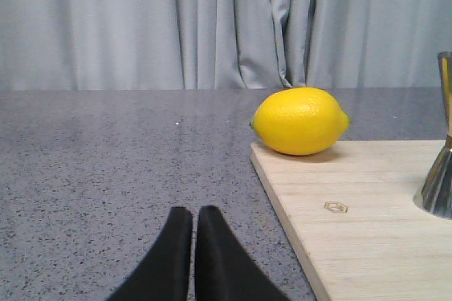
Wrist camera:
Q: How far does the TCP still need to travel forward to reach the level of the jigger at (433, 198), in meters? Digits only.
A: 0.158
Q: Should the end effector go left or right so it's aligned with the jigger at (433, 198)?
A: right
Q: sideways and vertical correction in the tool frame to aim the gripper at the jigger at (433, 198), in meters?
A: right by 0.179 / down by 0.085
